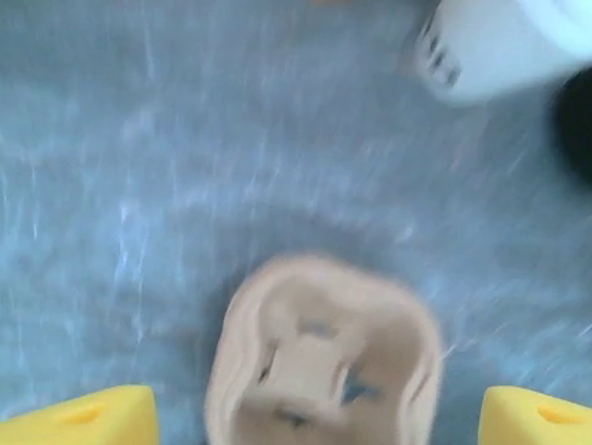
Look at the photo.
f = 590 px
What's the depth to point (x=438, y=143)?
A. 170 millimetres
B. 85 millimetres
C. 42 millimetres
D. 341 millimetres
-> D. 341 millimetres
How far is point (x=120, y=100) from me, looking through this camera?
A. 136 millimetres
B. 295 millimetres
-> B. 295 millimetres
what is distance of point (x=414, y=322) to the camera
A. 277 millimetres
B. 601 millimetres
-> A. 277 millimetres
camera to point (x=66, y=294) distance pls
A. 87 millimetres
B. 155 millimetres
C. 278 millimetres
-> C. 278 millimetres
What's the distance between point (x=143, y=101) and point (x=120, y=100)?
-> 11 millimetres
